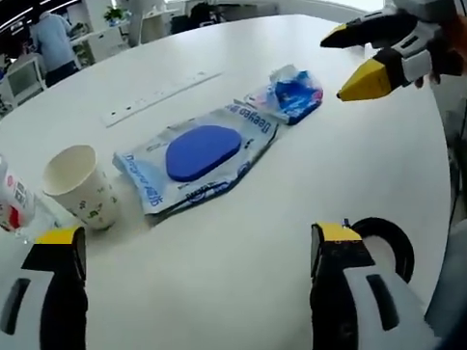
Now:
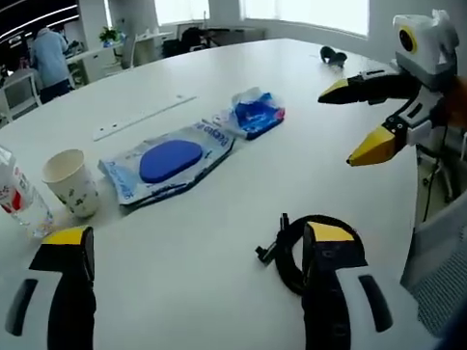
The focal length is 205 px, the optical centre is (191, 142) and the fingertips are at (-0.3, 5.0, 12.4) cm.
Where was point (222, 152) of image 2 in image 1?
[265, 141]
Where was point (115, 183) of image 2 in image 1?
[137, 185]
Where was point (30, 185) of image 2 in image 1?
[29, 194]
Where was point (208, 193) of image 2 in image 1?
[253, 192]
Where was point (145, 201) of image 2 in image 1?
[178, 207]
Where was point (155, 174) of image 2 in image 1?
[187, 170]
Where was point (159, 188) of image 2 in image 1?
[195, 190]
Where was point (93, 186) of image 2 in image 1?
[109, 192]
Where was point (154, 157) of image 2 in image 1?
[183, 148]
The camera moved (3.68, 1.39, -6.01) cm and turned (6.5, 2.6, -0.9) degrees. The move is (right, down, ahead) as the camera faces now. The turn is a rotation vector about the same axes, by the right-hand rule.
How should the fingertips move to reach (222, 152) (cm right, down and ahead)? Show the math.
Match in image 1: (265, 141)
Lens distortion: too large to triangulate
Estimated depth ≈ 32.5 cm
Right of the camera = (x - centre x) × depth / focal length = (222 - 191) × 32.5 / 205 = 4.9 cm
Down from the camera = (y - centre y) × depth / focal length = (152 - 142) × 32.5 / 205 = 1.6 cm
Offset = (right, down, depth) - fingertips = (4.9, 1.6, 32.5) - (-0.3, 5.0, 12.4) = (5.2, -3.4, 20.1) cm
Between the fingers? no
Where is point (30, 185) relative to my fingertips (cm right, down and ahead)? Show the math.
Match in image 1: (29, 194)
Lens distortion: large, but it has little effect on this depth
Without the rotation = (29, 194) rotated by (-6.5, -2.6, 0.9) degrees = (6, 219)
Disparity in y = 219 - 185 = 34 px
Pixels from centre = 219 - 142 = 77 px
Depth = (focal length × move down - pixels from centre × move ahead) / disparity = (205 × 1.39 - 77 × (-6.01)) / 34 = (284.95 - (-462.77)) / 34 = 747.72 / 34 = 22.0 cm
Right of the camera ≈ -23.1 cm
Down from the camera ≈ 6.2 cm
Offset = (right, down, depth) - fingertips = (-23.1, 6.2, 22.0) - (-0.3, 5.0, 12.4) = (-22.8, 1.2, 9.6) cm
Between the fingers? no
